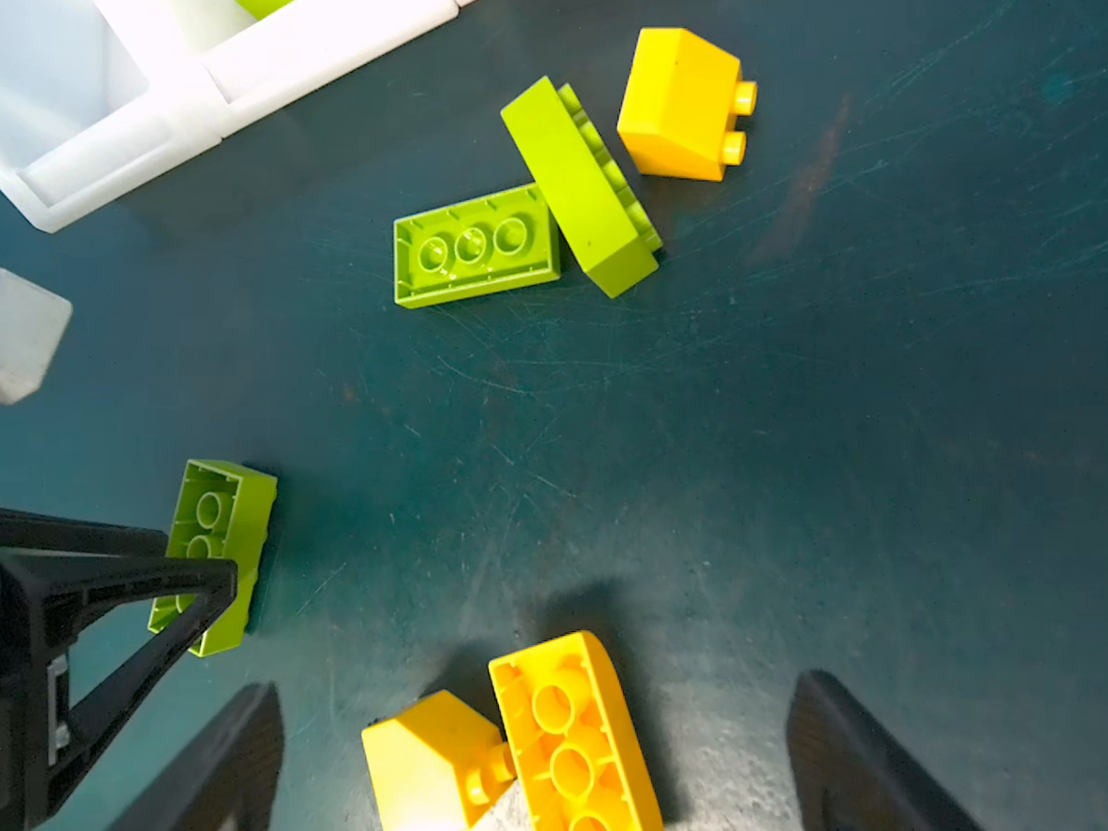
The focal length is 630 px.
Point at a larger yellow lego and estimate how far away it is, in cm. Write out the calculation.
Location: (690, 97)
Opposite edges: (626, 94), (736, 117)
Span in pixels = √((736 − 626)² + (117 − 94)²) = 112 px
Actual span ≈ 3.6 cm
Depth = focal length × actual span / span in pixels = 630 × 3.6 / 112 = 20.2 cm
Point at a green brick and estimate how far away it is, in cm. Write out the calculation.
Location: (473, 249)
Opposite edges: (462, 203), (480, 294)
Span in pixels = √((480 − 462)² + (294 − 203)²) = 93 px
Actual span ≈ 3.4 cm
Depth = focal length × actual span / span in pixels = 630 × 3.4 / 93 = 23.0 cm
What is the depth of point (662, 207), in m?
0.217
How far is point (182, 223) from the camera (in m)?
0.315
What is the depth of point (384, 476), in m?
0.244
